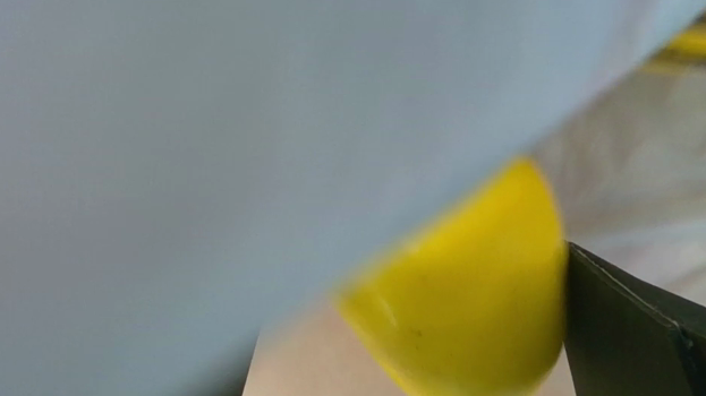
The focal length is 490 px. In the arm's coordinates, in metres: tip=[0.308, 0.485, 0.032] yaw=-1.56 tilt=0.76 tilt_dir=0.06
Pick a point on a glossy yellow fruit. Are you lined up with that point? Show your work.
Glossy yellow fruit: pixel (466, 310)
Where the gripper would land, going straight down: (407, 251)
Gap right in the image ≈ 0.015 m
Gap up in the image ≈ -0.004 m
Image right, in the arm's axes = (cos(yaw), sin(yaw)) = (cos(-1.56), sin(-1.56)) = (0.011, -1.000)
Image up, in the arm's axes = (-sin(yaw), cos(yaw)) = (1.000, 0.011)
Move = gap right * image right + gap up * image up = 0.015 * (0.011, -1.000) + (-0.004) * (1.000, 0.011) = (-0.004, -0.015) m
Goal = tip + move = (0.308, 0.485) + (-0.004, -0.015) = (0.304, 0.470) m
Length of the move = sqrt((-0.004)^2 + (-0.015)^2) = 0.016 m
Lined up (within 0.02 m)? 0.016 < 0.02, so yes
